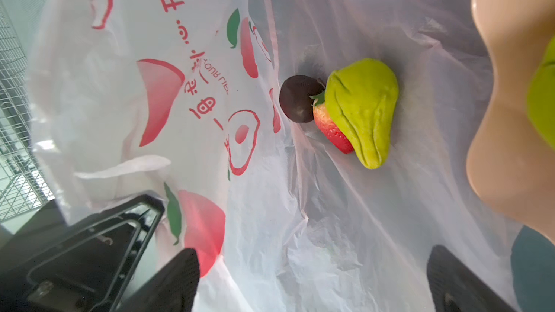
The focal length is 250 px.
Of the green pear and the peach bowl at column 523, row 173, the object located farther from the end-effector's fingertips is the green pear.
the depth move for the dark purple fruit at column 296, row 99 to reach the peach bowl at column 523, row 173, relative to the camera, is closer
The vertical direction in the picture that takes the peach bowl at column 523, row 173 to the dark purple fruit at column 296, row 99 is up.
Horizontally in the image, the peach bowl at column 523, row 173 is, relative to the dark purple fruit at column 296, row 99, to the right.
